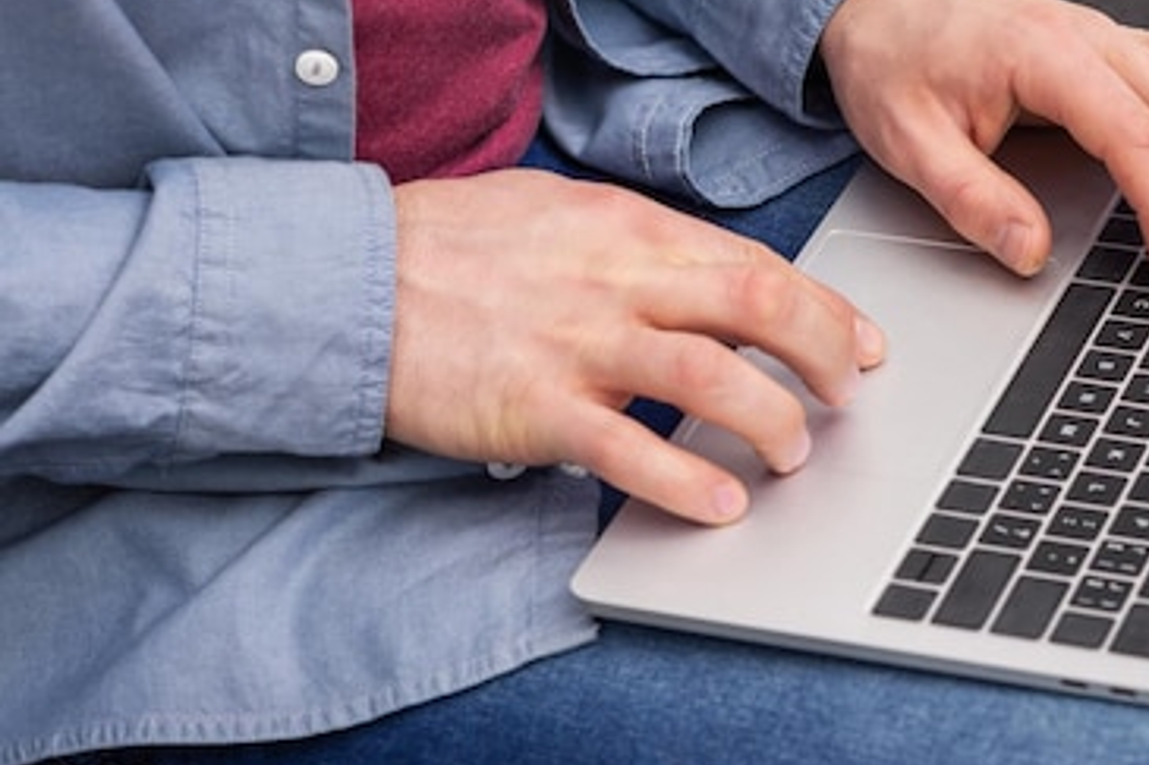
> How much does the trackpad measure along its longest side?
0.4 feet
> Judging from the image, how far is the laptop at (1093, 417) from the trackpad at (923, 354)?
0.2 feet
